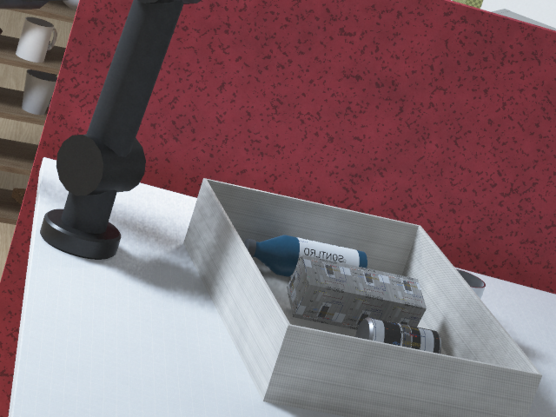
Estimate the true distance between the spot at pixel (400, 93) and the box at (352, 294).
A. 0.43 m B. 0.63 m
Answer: B.
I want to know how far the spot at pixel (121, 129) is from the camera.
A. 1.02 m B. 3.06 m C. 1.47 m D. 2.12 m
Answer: B.
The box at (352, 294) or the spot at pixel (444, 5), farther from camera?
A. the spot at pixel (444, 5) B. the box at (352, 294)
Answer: A.
